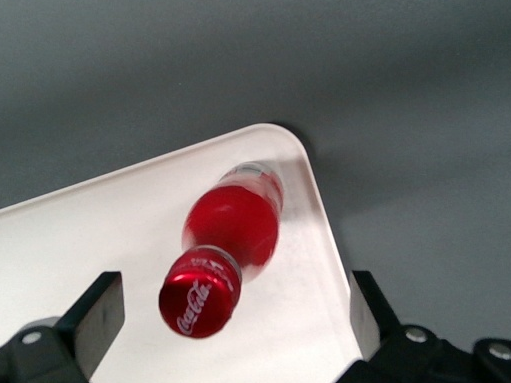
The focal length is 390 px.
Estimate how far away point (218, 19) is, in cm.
30.0
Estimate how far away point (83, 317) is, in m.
0.112
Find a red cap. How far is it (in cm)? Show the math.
Location: (199, 293)
Edge pixels: (167, 276), (234, 307)
Apparent size = √((234 − 167)² + (307 − 276)²) = 74 px
Physical size ≈ 2.8 cm
Distance = focal length × physical size / apparent size = 390 × 2.8 / 74 = 14.8 cm
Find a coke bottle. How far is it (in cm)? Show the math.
Location: (230, 228)
Edge pixels: (182, 235), (265, 264)
Apparent size = √((265 − 182)² + (264 − 235)²) = 88 px
Physical size ≈ 4.4 cm
Distance = focal length × physical size / apparent size = 390 × 4.4 / 88 = 19.5 cm
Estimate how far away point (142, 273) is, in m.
0.318
